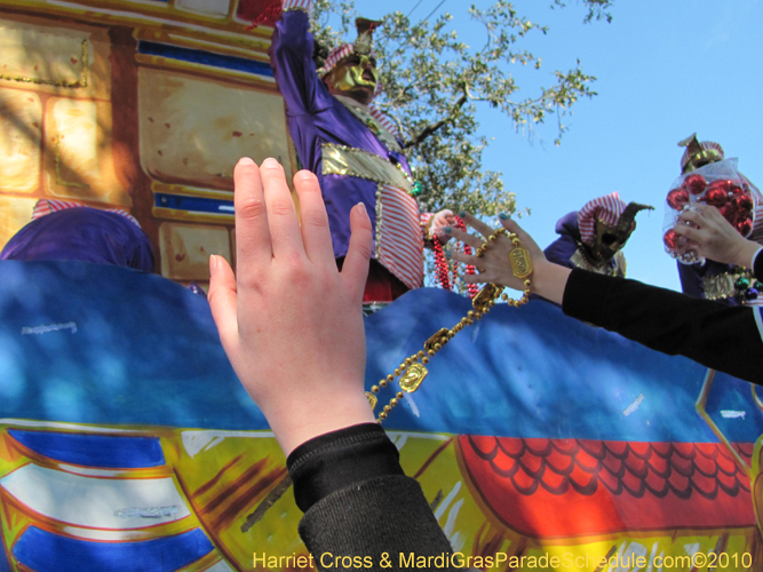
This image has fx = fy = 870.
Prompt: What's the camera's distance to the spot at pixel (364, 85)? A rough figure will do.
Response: Its depth is about 393 cm.

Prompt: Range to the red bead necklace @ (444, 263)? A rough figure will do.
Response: 345 cm or so.

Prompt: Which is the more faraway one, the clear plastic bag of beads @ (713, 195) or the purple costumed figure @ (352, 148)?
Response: The purple costumed figure lies farther out.

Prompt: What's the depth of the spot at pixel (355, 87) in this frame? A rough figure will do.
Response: 393 cm from the camera.

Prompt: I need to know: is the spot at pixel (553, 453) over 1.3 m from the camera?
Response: yes

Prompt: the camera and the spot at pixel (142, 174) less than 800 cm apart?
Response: yes

